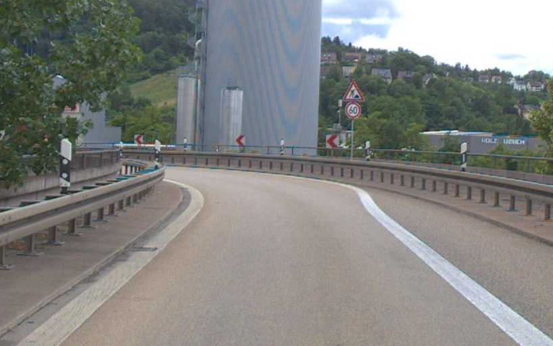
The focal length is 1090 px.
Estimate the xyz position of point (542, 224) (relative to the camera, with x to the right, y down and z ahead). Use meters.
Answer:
(4.58, 0.84, 18.64)

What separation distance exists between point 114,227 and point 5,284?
699 centimetres

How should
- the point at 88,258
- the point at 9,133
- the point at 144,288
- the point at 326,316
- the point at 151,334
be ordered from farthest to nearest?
the point at 9,133
the point at 88,258
the point at 144,288
the point at 326,316
the point at 151,334

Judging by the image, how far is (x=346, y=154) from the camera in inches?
1599

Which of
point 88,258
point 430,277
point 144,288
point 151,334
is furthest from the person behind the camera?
point 88,258

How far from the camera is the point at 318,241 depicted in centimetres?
1644

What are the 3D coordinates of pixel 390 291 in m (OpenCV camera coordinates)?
(1.17, 1.16, 11.19)

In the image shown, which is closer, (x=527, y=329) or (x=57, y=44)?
(x=527, y=329)

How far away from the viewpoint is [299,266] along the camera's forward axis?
1327 centimetres

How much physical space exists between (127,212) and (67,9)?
760 cm

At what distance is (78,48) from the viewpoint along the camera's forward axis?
47.0 ft

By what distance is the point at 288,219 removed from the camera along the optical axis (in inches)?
827

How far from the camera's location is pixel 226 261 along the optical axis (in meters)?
13.7

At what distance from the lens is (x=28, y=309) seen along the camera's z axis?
9431mm

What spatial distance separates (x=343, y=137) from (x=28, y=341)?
3541cm

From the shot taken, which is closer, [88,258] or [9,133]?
[88,258]

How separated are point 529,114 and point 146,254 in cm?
2098

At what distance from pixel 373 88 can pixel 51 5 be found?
27542 millimetres

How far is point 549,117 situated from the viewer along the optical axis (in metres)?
32.7

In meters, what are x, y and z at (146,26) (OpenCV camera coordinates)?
(-1.75, -1.89, 14.79)

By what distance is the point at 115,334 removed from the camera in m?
8.41

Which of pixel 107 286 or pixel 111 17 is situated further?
pixel 111 17

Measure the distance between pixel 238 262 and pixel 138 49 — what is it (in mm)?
3110
